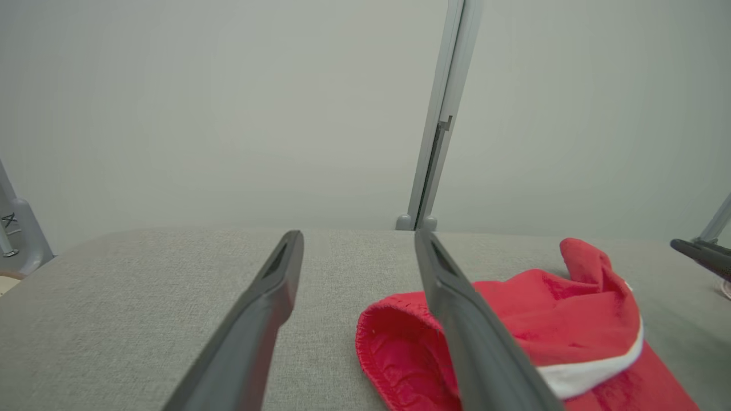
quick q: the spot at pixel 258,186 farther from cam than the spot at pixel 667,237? no
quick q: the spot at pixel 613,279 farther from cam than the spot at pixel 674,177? no
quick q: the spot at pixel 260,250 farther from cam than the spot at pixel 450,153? no
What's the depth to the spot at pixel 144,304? about 25.2cm
